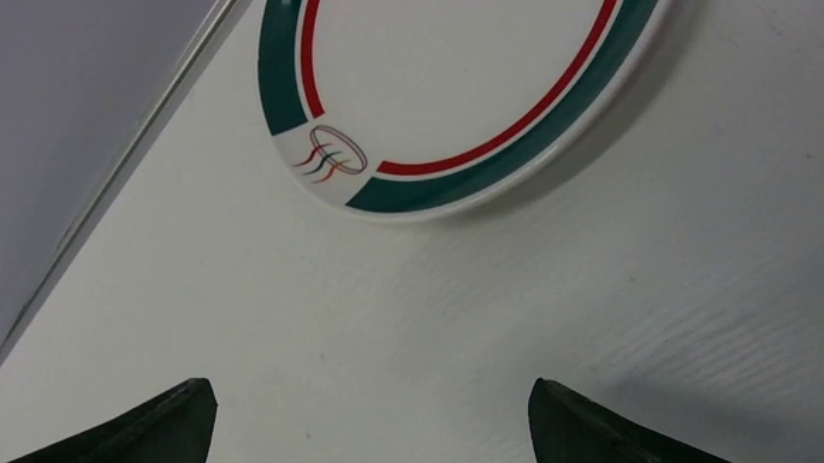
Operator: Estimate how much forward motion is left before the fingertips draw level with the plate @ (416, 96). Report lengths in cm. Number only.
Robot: 16.3
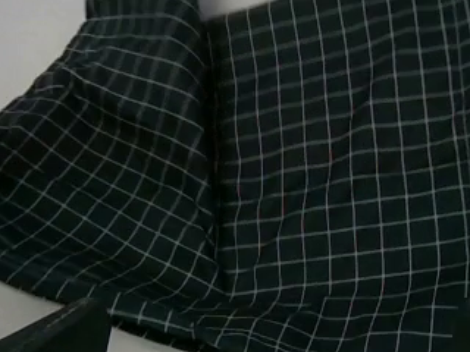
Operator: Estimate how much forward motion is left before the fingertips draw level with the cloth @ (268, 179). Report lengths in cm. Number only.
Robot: 20.8
